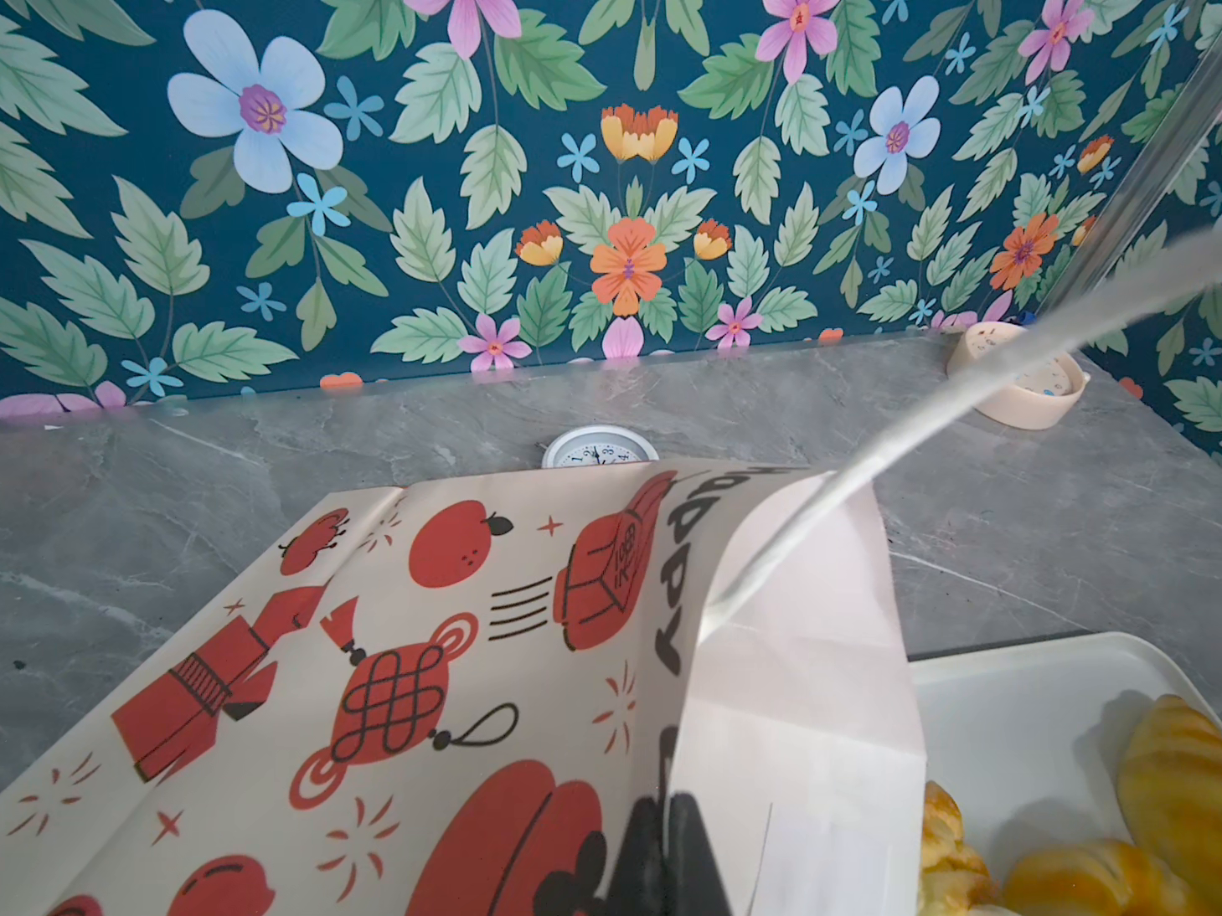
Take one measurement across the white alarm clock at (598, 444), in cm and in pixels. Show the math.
True size: about 7.0 cm
Opposite edges: (547, 448), (649, 441)
Apparent size = sqrt((649 - 547)^2 + (448 - 441)^2) = 102 px
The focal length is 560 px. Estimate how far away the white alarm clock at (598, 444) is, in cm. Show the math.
Distance = focal length * true size / apparent size = 560 * 7.0 / 102 = 38.4 cm
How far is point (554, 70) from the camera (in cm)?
38.8
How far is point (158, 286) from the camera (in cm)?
39.2
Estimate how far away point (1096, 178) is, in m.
0.624
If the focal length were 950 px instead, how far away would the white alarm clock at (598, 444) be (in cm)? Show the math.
Distance = focal length * true size / apparent size = 950 * 7.0 / 102 = 65.2 cm
